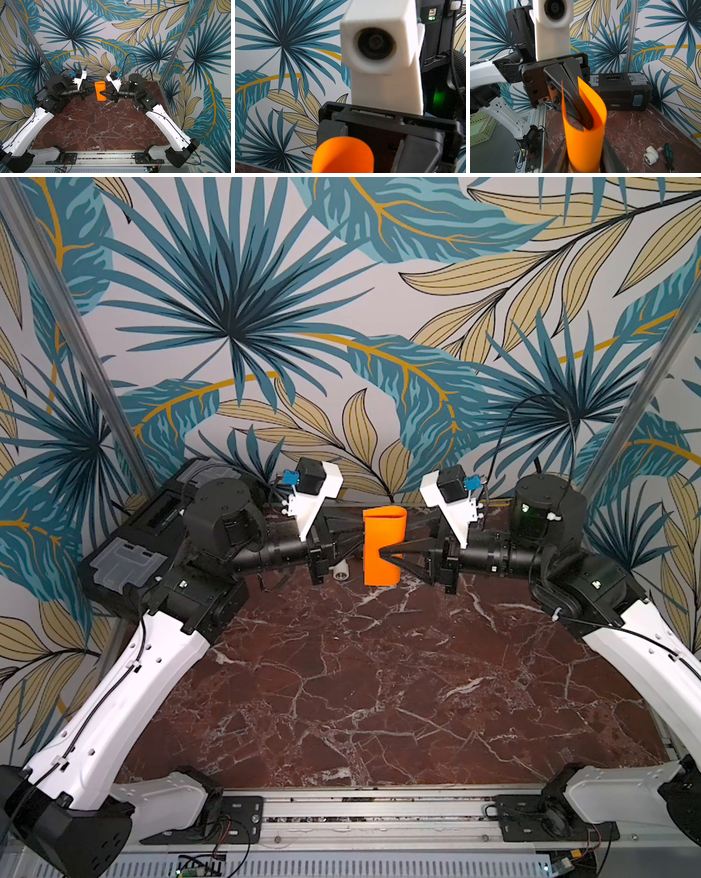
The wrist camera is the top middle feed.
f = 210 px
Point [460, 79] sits 25.0 cm from the camera.
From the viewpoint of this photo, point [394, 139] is 13.9 cm away.
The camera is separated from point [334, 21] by 67.7 cm.
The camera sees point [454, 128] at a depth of 14.6 cm.
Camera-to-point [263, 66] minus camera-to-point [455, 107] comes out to 48.4 cm.
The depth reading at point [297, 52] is 71.0 cm.
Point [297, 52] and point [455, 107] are 56.5 cm apart.
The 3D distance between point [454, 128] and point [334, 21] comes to 58.3 cm.
